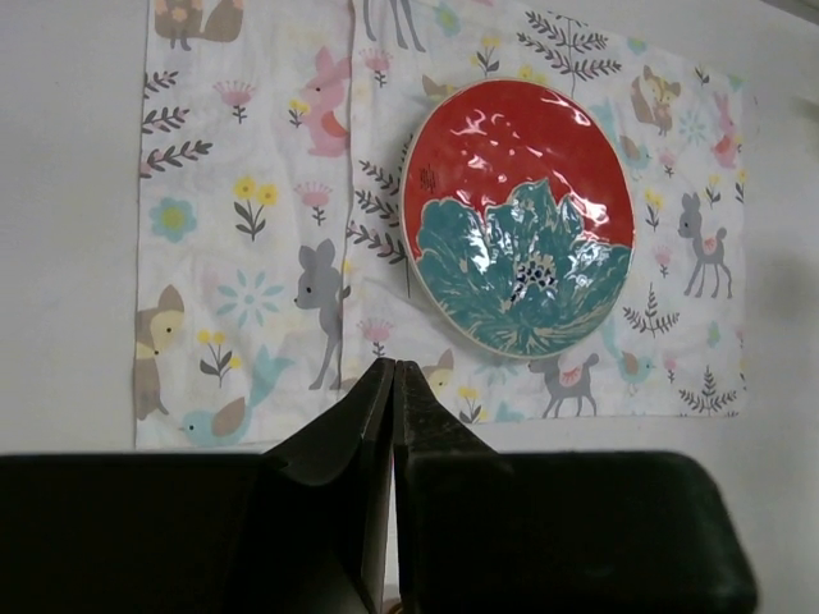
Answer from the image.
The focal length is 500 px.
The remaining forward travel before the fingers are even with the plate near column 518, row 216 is 9.0 inches.
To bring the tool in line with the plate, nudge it right.
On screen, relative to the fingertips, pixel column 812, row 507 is lower.
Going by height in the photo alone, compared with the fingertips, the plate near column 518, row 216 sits higher.
